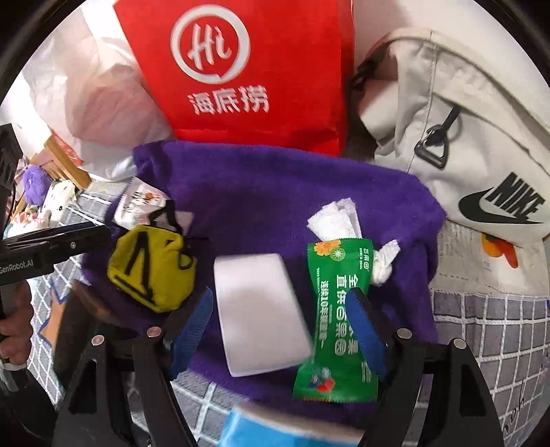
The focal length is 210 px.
distance from the green packet at pixel (335, 320) to the purple towel at pixel (261, 193) is roughly 0.15 m
distance from pixel (108, 268) to the white block at pixel (258, 309) is roughly 0.20 m
distance from pixel (385, 360) to pixel (277, 118) is roughly 0.20 m
distance from pixel (432, 331) to pixel (185, 134) is roughly 0.34 m
distance from pixel (133, 329) to pixel (202, 208) is roughly 0.15 m
